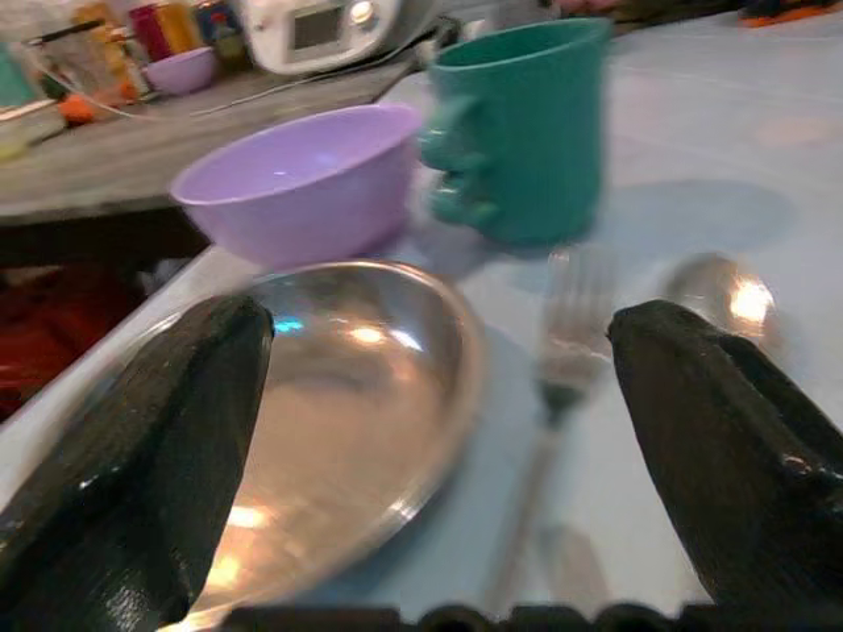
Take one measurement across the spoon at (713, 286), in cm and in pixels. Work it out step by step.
True span ≈ 3.8 cm
Edges: (679, 268), (776, 321)
Apparent span = √((776 − 679)² + (321 − 268)²) = 111 px
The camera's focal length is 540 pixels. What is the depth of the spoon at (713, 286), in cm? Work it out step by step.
Distance = focal length × true span ÷ apparent span = 540 × 3.8 ÷ 111 = 18.5 cm
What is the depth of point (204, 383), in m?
0.070
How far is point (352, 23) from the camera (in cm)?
71.6
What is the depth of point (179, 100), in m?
0.924
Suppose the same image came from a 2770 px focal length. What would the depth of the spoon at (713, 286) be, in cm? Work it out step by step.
Distance = focal length × true span ÷ apparent span = 2770 × 3.8 ÷ 111 = 94.8 cm
